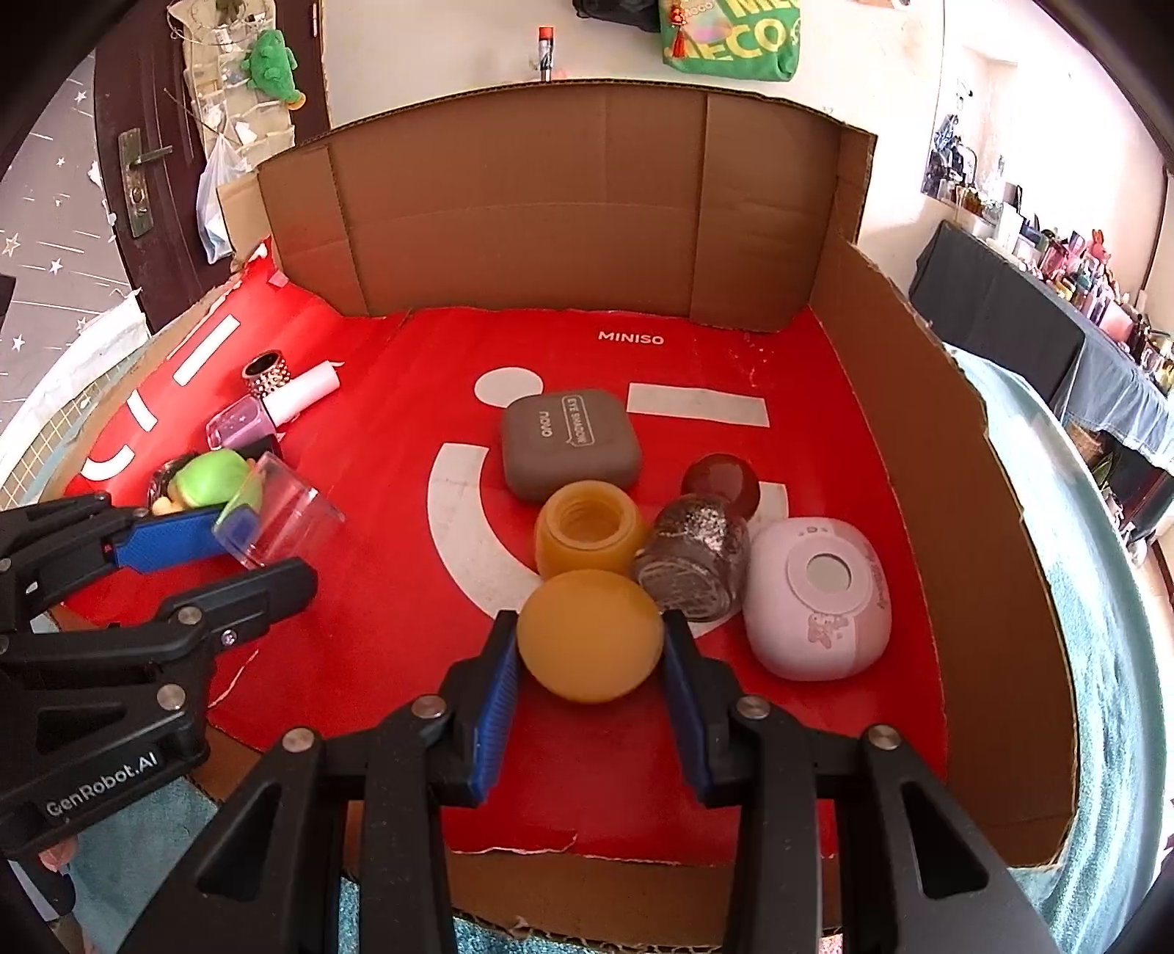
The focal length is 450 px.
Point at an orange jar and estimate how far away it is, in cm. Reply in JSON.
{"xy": [588, 525], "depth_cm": 13.5}
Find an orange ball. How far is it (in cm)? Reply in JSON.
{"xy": [588, 627], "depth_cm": 10.9}
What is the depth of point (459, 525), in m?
0.152
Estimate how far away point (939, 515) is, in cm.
10.0
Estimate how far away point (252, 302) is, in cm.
21.2
